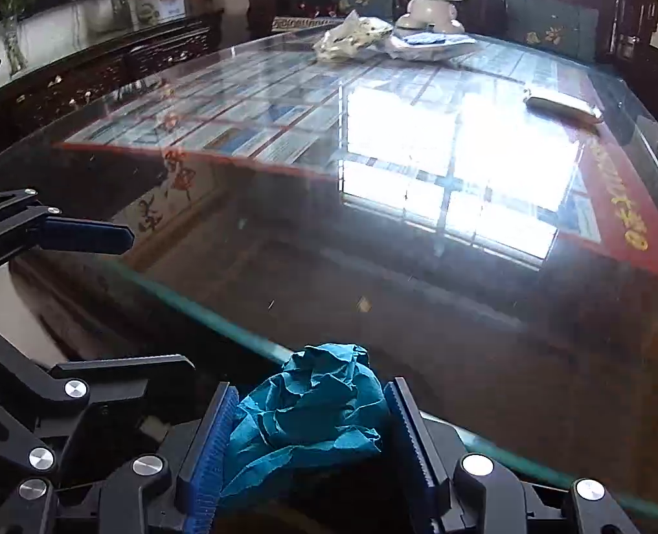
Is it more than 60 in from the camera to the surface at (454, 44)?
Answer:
No
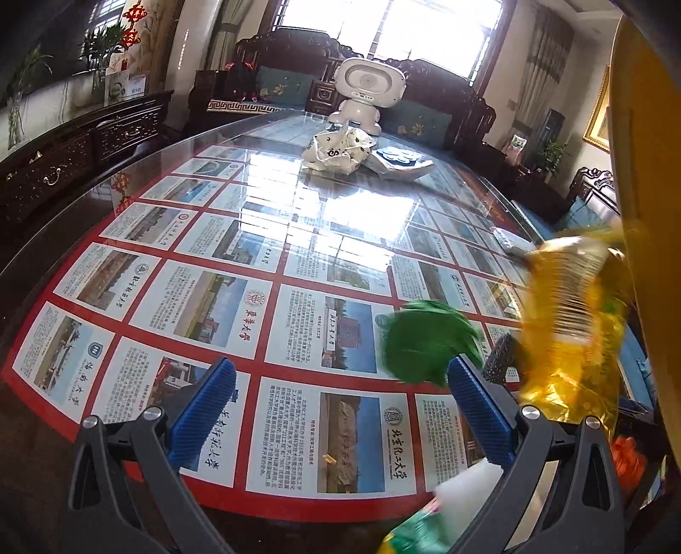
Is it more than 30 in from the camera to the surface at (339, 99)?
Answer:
Yes
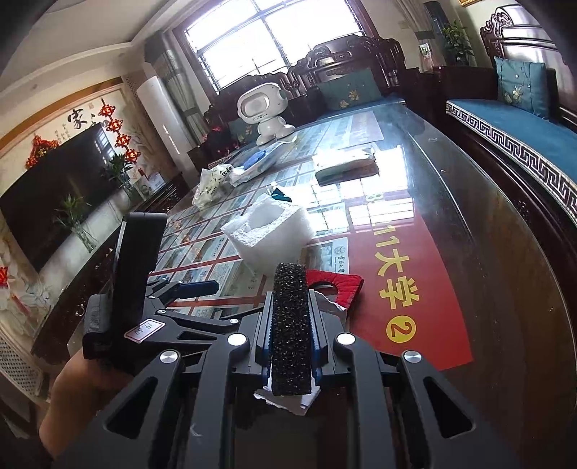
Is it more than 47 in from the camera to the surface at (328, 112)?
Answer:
Yes
